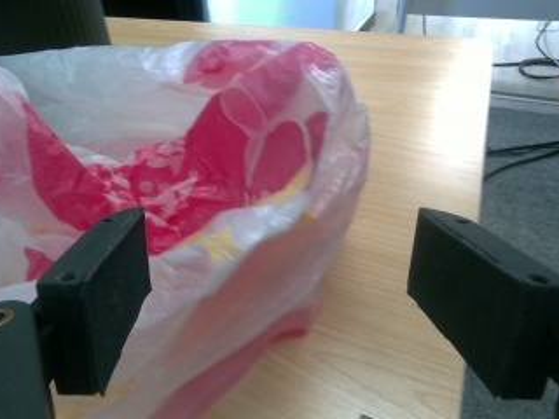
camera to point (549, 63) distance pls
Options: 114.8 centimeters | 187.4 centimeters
187.4 centimeters
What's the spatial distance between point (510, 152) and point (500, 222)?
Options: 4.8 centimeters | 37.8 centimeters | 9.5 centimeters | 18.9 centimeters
37.8 centimeters
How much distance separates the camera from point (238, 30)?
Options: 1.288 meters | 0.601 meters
0.601 meters
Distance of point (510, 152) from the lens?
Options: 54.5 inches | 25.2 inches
54.5 inches
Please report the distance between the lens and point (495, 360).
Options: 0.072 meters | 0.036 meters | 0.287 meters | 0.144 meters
0.072 meters
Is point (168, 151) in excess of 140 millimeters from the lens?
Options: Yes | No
Yes
